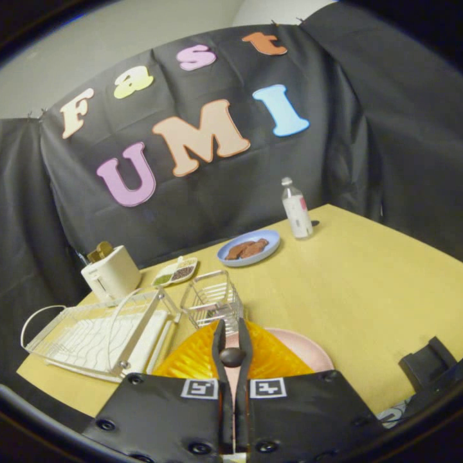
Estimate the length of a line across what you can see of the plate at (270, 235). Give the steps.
True span ≈ 20.8 cm
Edge pixels: (219, 260), (279, 237)
Apparent span = √((279 - 219)² + (260 - 237)²) = 64 px
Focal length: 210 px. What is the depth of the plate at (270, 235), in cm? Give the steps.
Distance from the camera = focal length × true span / apparent span = 210 × 20.8 / 64 = 68.2 cm
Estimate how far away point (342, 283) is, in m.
0.362
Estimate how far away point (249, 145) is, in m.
0.844
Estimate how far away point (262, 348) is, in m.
0.103
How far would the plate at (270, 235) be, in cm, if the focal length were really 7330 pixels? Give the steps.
Distance from the camera = focal length × true span / apparent span = 7330 × 20.8 / 64 = 2382.2 cm
